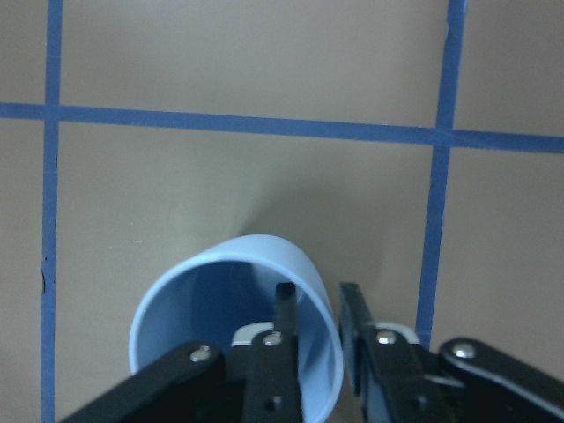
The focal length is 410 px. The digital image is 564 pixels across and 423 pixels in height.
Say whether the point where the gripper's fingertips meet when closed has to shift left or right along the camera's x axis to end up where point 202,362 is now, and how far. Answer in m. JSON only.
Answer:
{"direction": "left", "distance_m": 0.033}

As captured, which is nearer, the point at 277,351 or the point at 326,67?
the point at 277,351

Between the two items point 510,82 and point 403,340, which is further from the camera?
point 510,82

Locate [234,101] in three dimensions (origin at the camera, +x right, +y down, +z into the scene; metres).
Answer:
(-0.032, -0.065, 0.246)

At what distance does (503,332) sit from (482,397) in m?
0.173

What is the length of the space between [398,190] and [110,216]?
179mm

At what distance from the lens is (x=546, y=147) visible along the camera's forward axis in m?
0.233

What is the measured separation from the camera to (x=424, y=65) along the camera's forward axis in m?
0.235

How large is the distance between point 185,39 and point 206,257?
147 millimetres

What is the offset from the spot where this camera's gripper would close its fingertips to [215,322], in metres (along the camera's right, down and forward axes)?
(-0.052, 0.023, 0.068)

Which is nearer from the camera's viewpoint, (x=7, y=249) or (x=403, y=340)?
(x=403, y=340)

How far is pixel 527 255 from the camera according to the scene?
239 mm

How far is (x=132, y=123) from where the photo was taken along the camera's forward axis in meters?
0.253

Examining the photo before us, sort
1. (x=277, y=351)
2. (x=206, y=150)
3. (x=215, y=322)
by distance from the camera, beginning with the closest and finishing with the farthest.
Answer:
(x=277, y=351) < (x=215, y=322) < (x=206, y=150)

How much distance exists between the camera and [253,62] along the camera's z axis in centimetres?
24.3

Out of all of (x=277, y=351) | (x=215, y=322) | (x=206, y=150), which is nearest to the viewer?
(x=277, y=351)

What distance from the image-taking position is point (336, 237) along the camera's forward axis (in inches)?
9.77

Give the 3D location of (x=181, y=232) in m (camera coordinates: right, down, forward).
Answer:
(-0.067, 0.014, 0.257)

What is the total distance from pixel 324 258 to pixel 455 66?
0.133m

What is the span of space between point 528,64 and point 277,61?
0.141 m

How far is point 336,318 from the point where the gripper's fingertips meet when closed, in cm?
9.7

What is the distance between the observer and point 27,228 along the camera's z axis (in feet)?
0.874

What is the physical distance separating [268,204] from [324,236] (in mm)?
39

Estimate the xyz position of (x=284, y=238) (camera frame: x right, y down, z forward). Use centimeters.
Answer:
(-0.3, 1.7, 25.1)

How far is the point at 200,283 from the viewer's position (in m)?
0.222

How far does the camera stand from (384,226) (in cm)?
24.5

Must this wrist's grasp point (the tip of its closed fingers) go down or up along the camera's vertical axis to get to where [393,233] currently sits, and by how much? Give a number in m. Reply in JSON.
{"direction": "up", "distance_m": 0.025}
